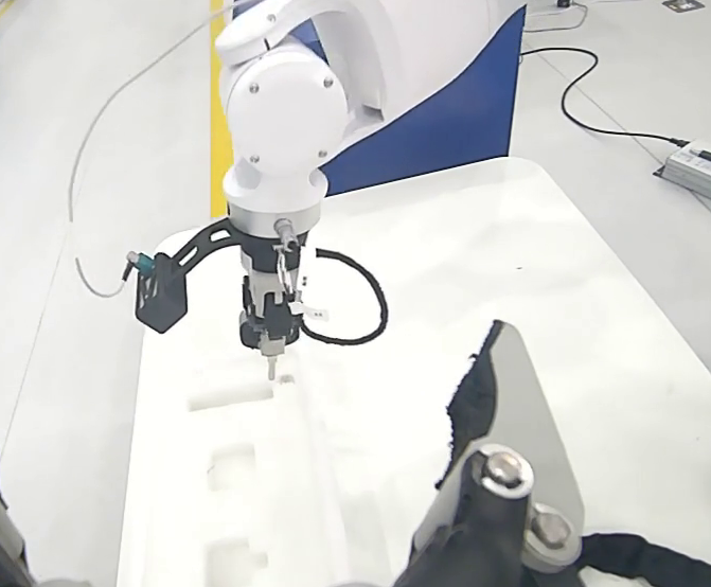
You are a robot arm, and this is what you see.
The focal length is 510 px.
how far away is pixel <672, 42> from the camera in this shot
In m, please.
2.239 metres.
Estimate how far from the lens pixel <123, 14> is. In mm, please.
3541 millimetres.
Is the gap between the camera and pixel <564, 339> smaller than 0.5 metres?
No.
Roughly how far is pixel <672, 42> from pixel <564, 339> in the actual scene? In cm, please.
215.3 centimetres.
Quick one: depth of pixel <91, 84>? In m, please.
2.757 metres.
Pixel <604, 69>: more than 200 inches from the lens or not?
No.
